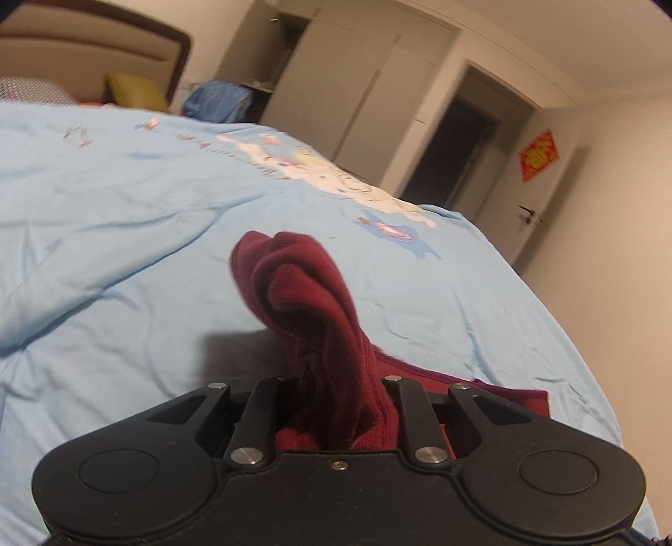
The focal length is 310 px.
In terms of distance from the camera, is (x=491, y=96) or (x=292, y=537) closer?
(x=292, y=537)

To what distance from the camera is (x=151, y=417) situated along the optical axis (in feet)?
0.234

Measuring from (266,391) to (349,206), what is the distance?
0.838 m

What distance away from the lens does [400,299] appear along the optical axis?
0.479 metres

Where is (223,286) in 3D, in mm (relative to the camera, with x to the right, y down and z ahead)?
(-118, -3, 302)

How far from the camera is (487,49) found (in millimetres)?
2043

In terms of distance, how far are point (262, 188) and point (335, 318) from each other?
64.9 cm

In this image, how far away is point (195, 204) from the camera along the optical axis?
41.5 centimetres

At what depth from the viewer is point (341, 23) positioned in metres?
2.111

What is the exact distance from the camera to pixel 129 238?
0.271 meters

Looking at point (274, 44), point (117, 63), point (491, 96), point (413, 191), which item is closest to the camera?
point (117, 63)

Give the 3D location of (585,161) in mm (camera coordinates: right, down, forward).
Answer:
(2056, -1074, 1872)

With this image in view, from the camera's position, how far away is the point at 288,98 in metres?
2.464

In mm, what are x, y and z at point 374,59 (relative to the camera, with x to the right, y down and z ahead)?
(296, -2036, 2243)

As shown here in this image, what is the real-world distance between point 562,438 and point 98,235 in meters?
0.362

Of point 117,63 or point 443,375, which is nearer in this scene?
point 443,375

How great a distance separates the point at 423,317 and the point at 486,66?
2.938 metres

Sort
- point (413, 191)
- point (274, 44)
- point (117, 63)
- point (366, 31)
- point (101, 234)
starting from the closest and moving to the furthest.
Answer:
1. point (101, 234)
2. point (117, 63)
3. point (366, 31)
4. point (274, 44)
5. point (413, 191)

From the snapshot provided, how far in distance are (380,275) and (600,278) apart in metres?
1.841

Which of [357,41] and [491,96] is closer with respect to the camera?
[357,41]

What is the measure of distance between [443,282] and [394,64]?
101.02 inches

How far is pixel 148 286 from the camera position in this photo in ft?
0.801

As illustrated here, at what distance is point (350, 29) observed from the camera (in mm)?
2130
